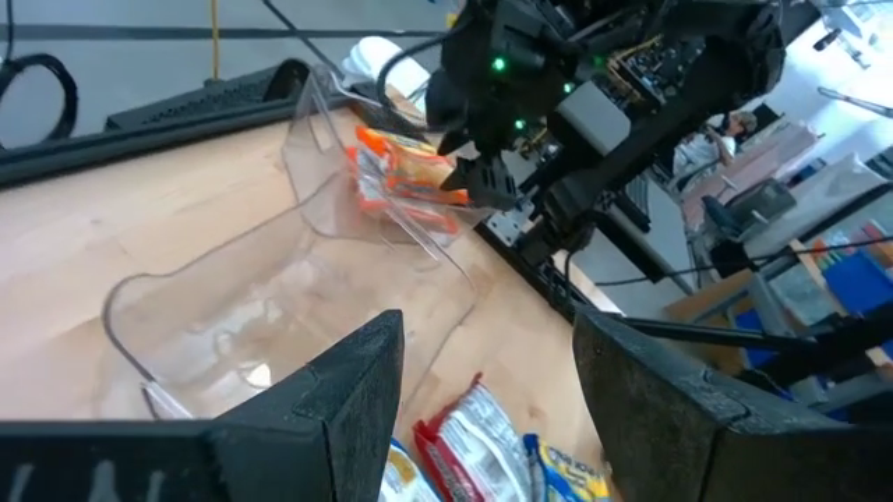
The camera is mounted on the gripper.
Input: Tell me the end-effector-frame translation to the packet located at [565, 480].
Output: right: 9.7 centimetres; down: 28.7 centimetres; forward: 22.8 centimetres
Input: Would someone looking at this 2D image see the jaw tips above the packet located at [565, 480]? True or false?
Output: true
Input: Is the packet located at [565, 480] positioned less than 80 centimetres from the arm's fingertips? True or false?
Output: true
